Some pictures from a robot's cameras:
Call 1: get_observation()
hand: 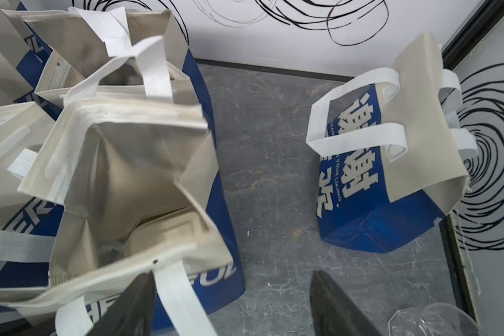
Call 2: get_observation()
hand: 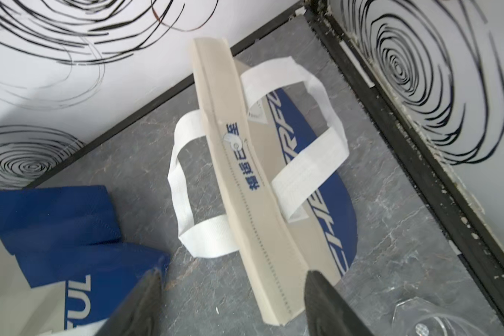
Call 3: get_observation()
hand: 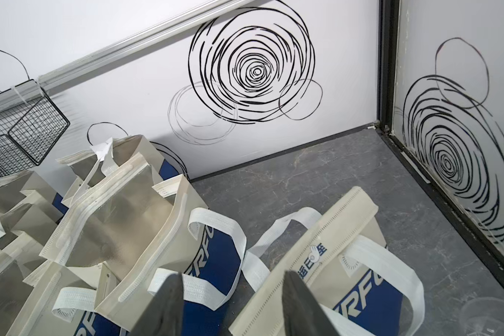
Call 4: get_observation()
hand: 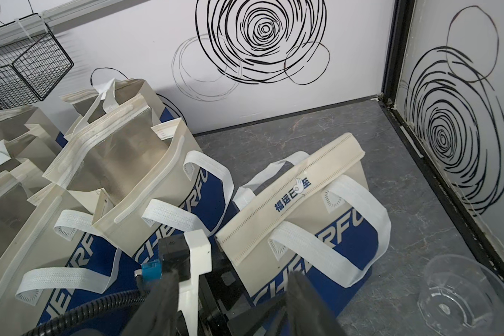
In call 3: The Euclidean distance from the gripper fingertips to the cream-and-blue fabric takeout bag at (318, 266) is 7.7 inches.
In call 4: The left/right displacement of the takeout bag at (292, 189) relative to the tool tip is 2.5 inches to the right.
